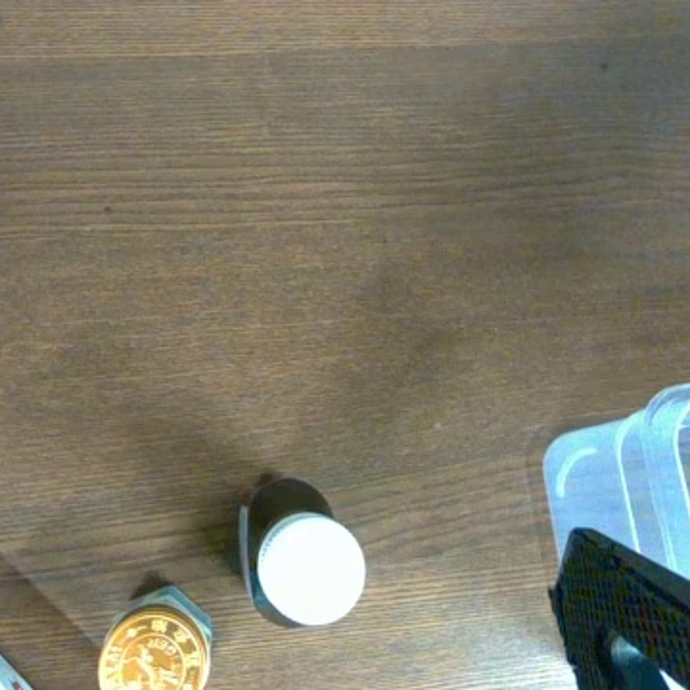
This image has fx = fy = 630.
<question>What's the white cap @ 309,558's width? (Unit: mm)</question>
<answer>33 millimetres.</answer>
